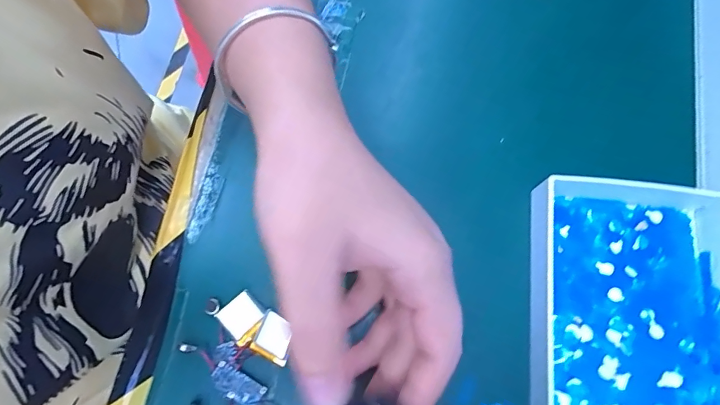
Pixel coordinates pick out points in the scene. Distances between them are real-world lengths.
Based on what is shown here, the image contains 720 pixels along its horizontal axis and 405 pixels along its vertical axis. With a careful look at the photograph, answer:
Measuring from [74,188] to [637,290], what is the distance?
305 mm

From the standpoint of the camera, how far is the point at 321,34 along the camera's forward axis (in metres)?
0.212

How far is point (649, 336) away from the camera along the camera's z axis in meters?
0.230

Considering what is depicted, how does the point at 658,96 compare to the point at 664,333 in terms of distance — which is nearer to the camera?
the point at 664,333

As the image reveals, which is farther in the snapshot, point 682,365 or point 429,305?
point 682,365

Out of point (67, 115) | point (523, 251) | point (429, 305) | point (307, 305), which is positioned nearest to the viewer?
point (307, 305)

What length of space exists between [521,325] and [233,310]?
492 millimetres

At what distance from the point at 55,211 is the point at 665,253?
329 millimetres

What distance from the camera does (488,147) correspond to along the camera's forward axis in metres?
0.601

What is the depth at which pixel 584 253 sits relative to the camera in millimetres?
246

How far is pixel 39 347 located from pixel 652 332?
0.313 metres

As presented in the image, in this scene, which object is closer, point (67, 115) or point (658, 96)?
point (67, 115)

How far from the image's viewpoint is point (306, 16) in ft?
0.675

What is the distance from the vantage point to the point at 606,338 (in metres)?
0.230

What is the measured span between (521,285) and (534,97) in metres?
0.261

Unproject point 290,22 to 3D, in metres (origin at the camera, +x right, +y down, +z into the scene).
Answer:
(-0.032, -0.084, 0.201)

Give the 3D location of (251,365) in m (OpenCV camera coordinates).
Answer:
(-0.057, 0.085, 0.227)

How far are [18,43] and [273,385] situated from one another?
0.650 ft

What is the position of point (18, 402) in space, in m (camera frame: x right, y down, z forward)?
(-0.154, 0.090, 0.195)

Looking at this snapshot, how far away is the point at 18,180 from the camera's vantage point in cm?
19.8

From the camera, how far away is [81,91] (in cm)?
22.1

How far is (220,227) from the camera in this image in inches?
9.96

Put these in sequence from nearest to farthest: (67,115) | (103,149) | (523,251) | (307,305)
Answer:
(307,305)
(67,115)
(103,149)
(523,251)
